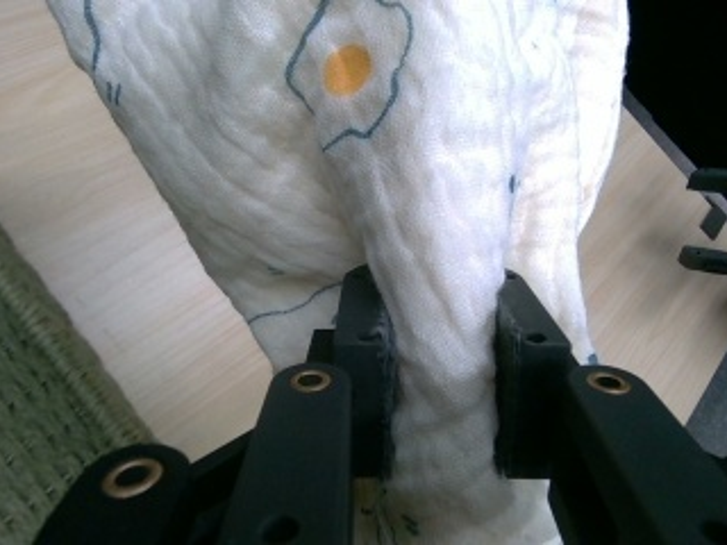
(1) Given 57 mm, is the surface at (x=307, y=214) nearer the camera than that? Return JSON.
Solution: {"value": false}
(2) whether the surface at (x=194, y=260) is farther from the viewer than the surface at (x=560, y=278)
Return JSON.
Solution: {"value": true}
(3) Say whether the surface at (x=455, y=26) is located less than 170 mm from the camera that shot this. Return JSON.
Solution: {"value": true}
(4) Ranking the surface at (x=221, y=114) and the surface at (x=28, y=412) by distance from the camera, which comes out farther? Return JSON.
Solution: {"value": "surface at (x=28, y=412)"}
